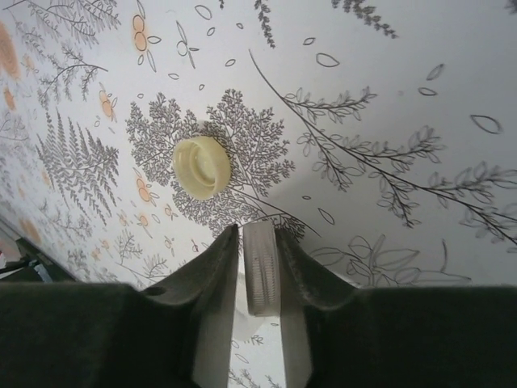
Question: If you index the photo as a matrix with rows counted from the top, does the white ribbed bottle cap at 261,275 sit in a later row than the pale yellow-green bottle cap at 200,166?
Answer: yes

Question: If a horizontal line sweeps down the photo from its top edge, which would it touch first, the white ribbed bottle cap at 261,275 or the pale yellow-green bottle cap at 200,166?
Answer: the pale yellow-green bottle cap

